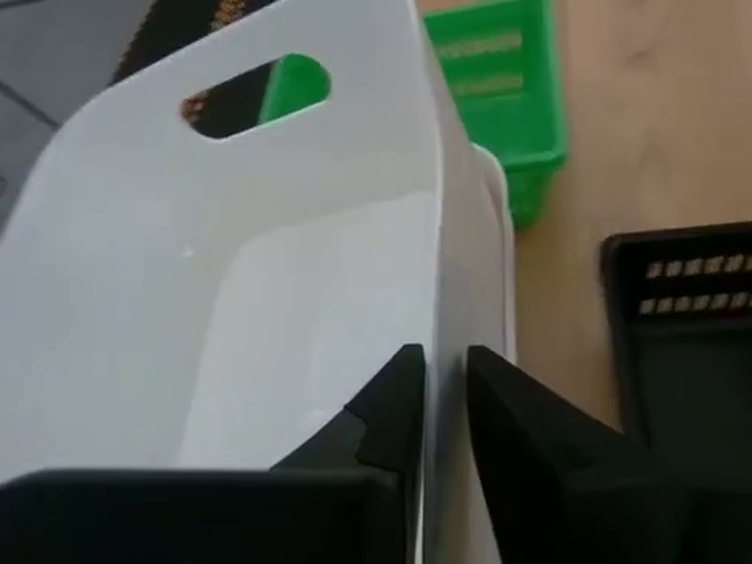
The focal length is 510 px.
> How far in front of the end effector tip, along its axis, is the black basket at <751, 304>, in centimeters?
10.3 cm
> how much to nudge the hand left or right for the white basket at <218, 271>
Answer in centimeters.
left: 9.8 cm
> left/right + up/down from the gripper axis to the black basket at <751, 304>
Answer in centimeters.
right: 13.9 cm / down: 2.5 cm
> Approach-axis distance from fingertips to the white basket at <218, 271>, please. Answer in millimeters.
136 mm
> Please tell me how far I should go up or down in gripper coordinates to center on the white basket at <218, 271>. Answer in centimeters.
down: 2.2 cm
